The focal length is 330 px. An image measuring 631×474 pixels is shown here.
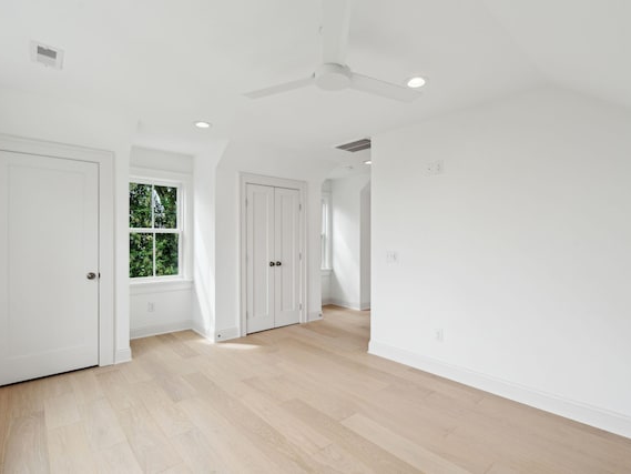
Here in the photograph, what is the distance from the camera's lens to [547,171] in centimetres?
250

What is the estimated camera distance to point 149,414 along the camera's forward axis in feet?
8.15

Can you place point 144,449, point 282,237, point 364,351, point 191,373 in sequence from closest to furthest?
point 144,449, point 191,373, point 364,351, point 282,237

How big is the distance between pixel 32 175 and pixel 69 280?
1.00 metres

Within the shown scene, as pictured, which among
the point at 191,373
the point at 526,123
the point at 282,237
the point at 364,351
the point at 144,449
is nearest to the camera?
the point at 144,449

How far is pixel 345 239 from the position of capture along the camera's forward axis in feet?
20.7

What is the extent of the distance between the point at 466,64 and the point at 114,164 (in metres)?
3.33

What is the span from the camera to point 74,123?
3111 millimetres

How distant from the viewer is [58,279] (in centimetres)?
318

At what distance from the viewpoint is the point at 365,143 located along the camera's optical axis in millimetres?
4114

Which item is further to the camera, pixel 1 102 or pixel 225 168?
pixel 225 168

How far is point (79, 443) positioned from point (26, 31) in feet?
8.21

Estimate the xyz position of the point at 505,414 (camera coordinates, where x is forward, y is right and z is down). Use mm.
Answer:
(2437, 1417, 1323)

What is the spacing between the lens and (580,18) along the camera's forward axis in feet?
4.72

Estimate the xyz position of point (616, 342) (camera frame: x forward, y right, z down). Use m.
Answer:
(2.20, 2.04, 0.71)

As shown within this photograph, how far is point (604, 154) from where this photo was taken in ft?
7.35

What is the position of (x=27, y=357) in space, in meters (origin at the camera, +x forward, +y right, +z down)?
(3.04, -2.58, 1.08)

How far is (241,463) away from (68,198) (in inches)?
113

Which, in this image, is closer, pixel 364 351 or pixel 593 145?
pixel 593 145

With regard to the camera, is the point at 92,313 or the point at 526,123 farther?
the point at 92,313

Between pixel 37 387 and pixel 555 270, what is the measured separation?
437 centimetres

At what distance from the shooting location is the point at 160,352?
382cm

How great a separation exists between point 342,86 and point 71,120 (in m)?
2.69
